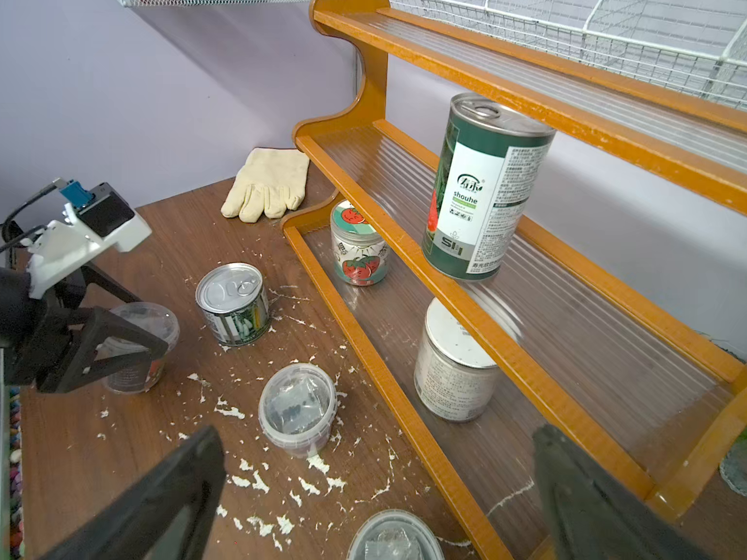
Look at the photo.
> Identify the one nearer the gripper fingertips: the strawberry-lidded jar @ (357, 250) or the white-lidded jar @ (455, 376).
the white-lidded jar
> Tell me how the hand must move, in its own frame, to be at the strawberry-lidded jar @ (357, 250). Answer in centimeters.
2.5 cm left, 8.8 cm down, 31.9 cm forward
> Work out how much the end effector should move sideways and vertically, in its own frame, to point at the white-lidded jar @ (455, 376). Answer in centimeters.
6.9 cm right, 12.5 cm down
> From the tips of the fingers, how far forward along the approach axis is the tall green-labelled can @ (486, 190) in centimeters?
about 15.9 cm
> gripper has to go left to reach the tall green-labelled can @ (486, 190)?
no
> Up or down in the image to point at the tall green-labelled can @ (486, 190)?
up
